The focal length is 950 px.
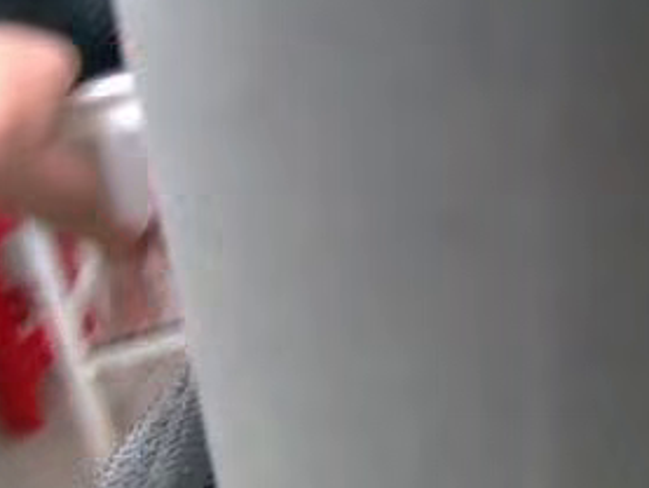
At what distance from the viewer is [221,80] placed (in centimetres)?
4.8

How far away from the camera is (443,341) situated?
4.7 cm

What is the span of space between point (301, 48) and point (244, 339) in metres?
0.020

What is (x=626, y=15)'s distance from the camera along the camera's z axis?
0.037 m

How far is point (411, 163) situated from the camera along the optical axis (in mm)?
43

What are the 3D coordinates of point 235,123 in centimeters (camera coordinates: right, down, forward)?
(-0.4, -0.6, 4.9)

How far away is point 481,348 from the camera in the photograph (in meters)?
0.047

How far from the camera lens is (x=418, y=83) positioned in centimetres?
4.2

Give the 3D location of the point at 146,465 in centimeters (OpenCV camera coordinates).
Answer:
(-1.2, 1.5, 6.9)

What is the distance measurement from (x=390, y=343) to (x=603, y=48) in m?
0.019

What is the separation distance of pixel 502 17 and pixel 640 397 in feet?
0.065

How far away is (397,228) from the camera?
4.5 centimetres

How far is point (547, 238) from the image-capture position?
43 millimetres

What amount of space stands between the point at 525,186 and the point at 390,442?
1.8cm

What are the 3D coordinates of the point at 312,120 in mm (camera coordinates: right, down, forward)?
(-1, -6, 45)

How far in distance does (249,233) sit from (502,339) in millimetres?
15

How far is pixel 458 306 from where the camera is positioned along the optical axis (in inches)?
1.82
